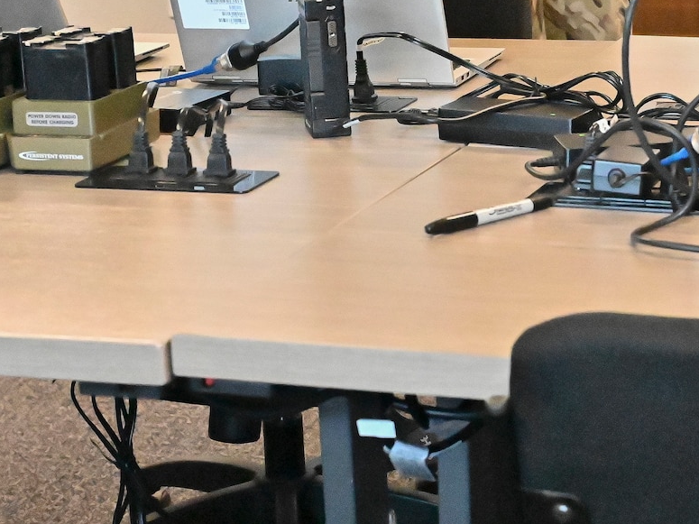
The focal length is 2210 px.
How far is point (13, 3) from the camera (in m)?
2.585
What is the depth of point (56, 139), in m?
2.206
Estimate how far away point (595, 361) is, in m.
1.557
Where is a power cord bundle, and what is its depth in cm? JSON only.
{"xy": [689, 149], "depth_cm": 207.5}
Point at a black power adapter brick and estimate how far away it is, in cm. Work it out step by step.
Location: (512, 120)
Edge pixels: (436, 124), (602, 116)
Apparent span = sqrt((602 - 436)**2 + (124 - 116)**2) = 166 px
Real span ~ 17.5 cm
Distance = focal length * real span / apparent span = 2210 * 17.5 / 166 = 233.0 cm
